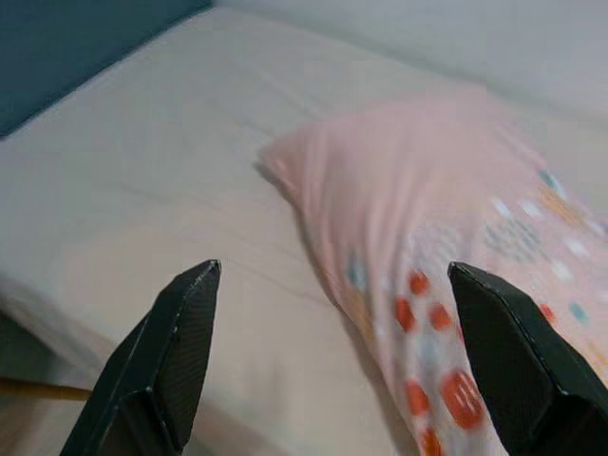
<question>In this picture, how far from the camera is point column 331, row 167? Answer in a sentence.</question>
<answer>The image puts point column 331, row 167 at a depth of 48 centimetres.</answer>
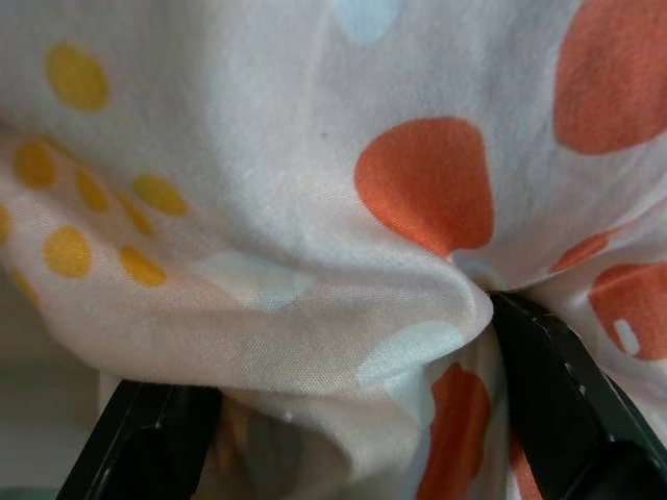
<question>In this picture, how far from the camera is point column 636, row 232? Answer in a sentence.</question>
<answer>The image puts point column 636, row 232 at a depth of 7 centimetres.</answer>
